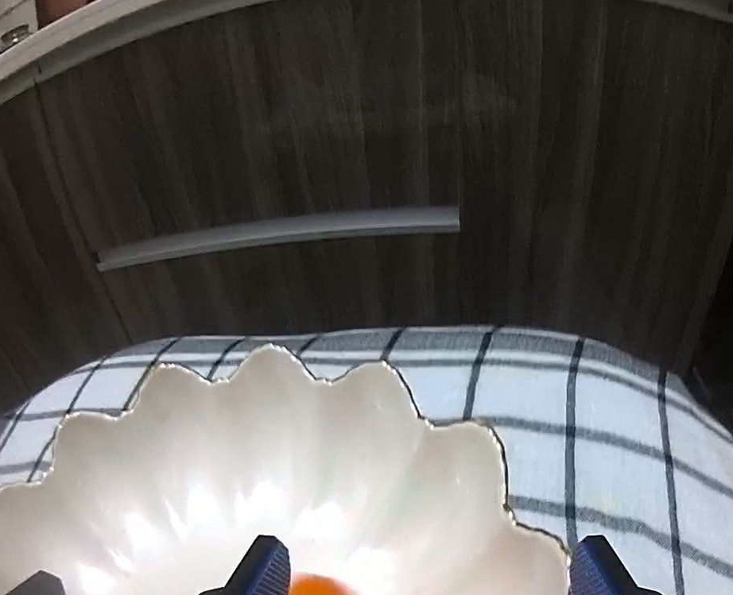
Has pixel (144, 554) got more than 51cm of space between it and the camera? No
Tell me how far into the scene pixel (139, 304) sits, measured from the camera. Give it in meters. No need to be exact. 0.78m
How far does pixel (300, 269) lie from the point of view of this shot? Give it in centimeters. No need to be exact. 72cm
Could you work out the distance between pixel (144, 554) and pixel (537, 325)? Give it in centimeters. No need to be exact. 66cm
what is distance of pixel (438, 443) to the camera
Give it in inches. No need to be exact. 8in
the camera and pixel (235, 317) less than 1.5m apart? Yes
